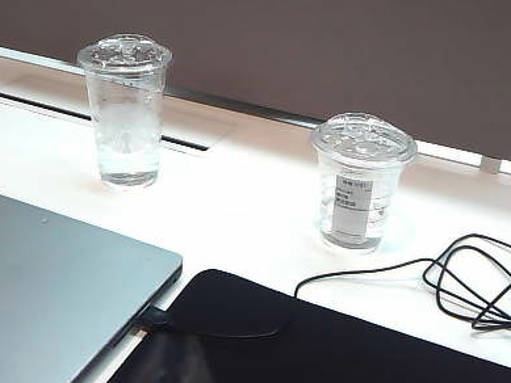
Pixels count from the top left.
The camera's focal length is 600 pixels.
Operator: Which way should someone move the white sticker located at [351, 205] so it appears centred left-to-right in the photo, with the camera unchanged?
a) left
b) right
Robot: a) left
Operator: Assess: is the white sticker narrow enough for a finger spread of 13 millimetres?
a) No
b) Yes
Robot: a) No
